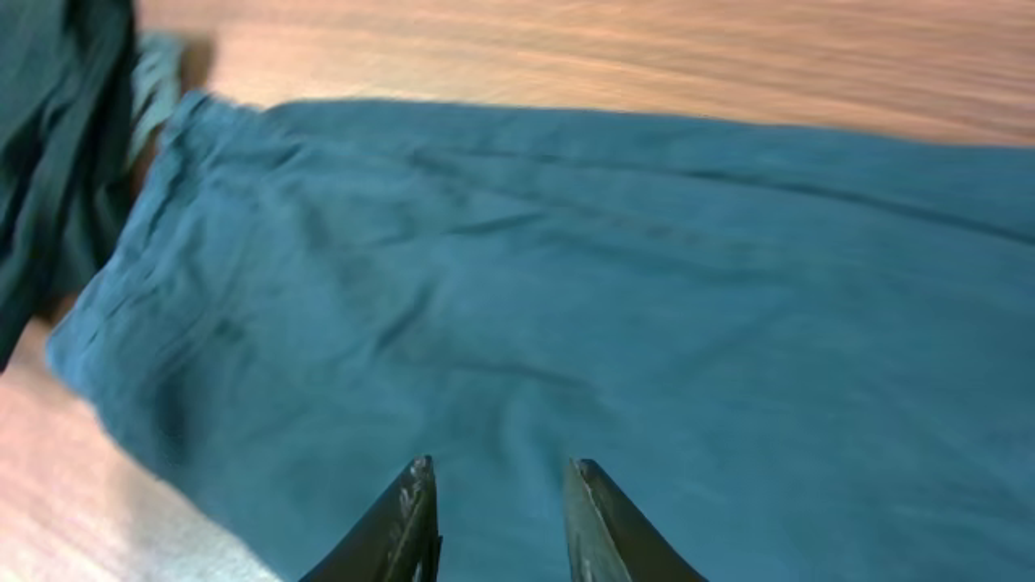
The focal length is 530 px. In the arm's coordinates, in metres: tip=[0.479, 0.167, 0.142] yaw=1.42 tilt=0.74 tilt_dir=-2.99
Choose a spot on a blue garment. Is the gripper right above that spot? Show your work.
Blue garment: pixel (709, 304)
Going straight down, the gripper lands at: (601, 454)
Error right in the image: about 0.051 m
Error up in the image: about 0.065 m
Image right, in the arm's axes = (cos(yaw), sin(yaw)) = (cos(1.42), sin(1.42)) = (0.150, 0.989)
Image up, in the arm's axes = (-sin(yaw), cos(yaw)) = (-0.989, 0.150)
Move = error right * image right + error up * image up = 0.051 * (0.150, 0.989) + 0.065 * (-0.989, 0.150) = (-0.057, 0.060) m
New position = tip + move = (0.479, 0.167) + (-0.057, 0.060) = (0.422, 0.227) m
Length of the move = sqrt((-0.057)^2 + 0.060^2) = 0.083 m
Lined up (within 0.02 m)? 0.083 >= 0.02, so no
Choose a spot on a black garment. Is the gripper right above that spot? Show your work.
Black garment: pixel (67, 39)
Going straight down, the gripper lands at: (601, 454)
Error right in the image: about -0.323 m
Error up in the image: about 0.250 m
Image right, in the arm's axes = (cos(yaw), sin(yaw)) = (cos(1.42), sin(1.42)) = (0.150, 0.989)
Image up, in the arm's axes = (-sin(yaw), cos(yaw)) = (-0.989, 0.150)
Move = error right * image right + error up * image up = -0.323 * (0.150, 0.989) + 0.250 * (-0.989, 0.150) = (-0.296, -0.282) m
New position = tip + move = (0.479, 0.167) + (-0.296, -0.282) = (0.183, -0.115) m
Length of the move = sqrt((-0.296)^2 + (-0.282)^2) = 0.409 m
Lined up (within 0.02 m)? 0.409 >= 0.02, so no
